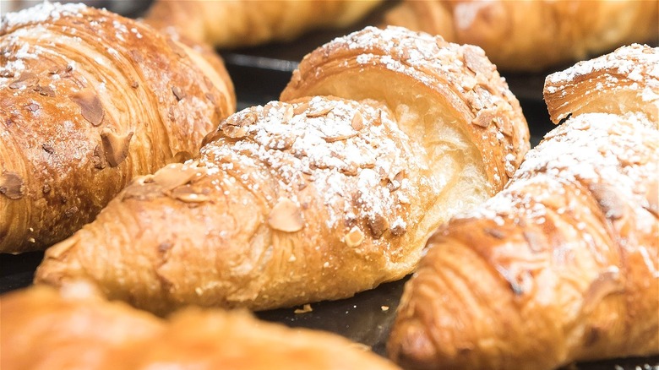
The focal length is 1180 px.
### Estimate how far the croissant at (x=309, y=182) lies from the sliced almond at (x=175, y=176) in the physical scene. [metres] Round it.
0.04 m

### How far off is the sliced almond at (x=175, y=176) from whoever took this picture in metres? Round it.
0.34 m

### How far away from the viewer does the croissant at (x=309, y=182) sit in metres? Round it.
0.34 m

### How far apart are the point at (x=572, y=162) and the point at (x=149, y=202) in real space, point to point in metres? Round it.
0.12 m

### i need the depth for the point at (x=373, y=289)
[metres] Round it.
0.36 m

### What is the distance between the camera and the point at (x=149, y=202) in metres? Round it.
0.33 m

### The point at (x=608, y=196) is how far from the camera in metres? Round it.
0.32 m

